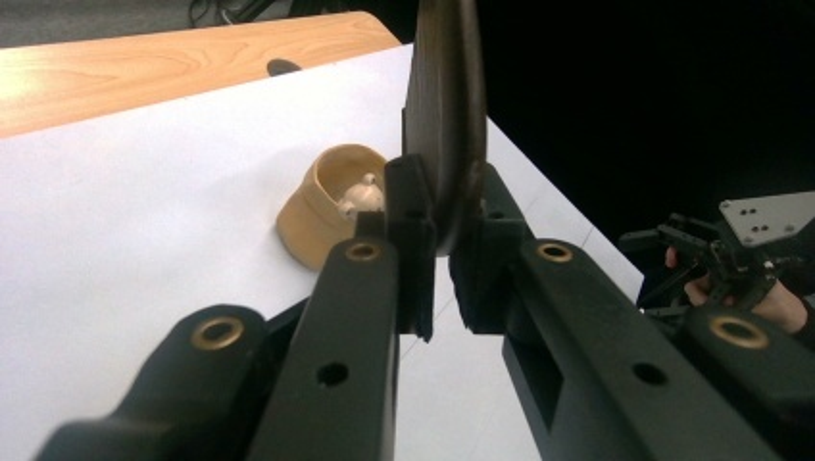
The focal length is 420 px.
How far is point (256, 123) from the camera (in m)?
0.40
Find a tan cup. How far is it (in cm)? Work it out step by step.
Pixel: (312, 225)
Opposite edges: (294, 256), (366, 149)
Apparent size = √((366 − 294)² + (256 − 149)²) = 129 px
True size ≈ 10.4 cm
Distance from the camera = focal length × true size ÷ apparent size = 420 × 10.4 ÷ 129 = 33.9 cm
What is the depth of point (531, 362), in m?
0.08
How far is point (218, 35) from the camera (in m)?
0.46
